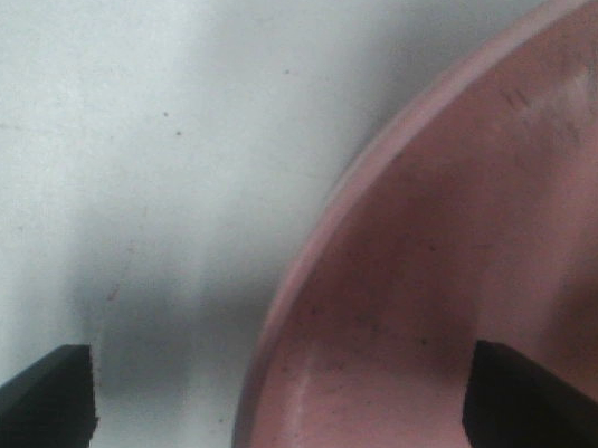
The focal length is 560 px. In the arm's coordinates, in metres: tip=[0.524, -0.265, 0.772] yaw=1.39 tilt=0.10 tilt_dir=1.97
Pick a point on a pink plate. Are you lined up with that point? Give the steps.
Pink plate: at (483, 221)
Going straight down, the gripper lands at: (277, 366)
Offset right in the image ≈ 0.047 m
Offset up in the image ≈ 0.033 m
Image right, in the arm's axes = (cos(yaw), sin(yaw)) = (cos(1.39), sin(1.39)) = (0.180, 0.984)
Image up, in the arm's axes = (-sin(yaw), cos(yaw)) = (-0.984, 0.180)
Move = offset right · image right + offset up · image up = 0.047 · (0.180, 0.984) + 0.033 · (-0.984, 0.180) = (-0.024, 0.052) m
Target = tip + move = (0.524, -0.265) + (-0.024, 0.052) = (0.500, -0.213) m
Distance to move = √((-0.024)² + 0.052²) = 0.057 m
Lined up (within 0.02 m)? 0.057 ≥ 0.02, so no
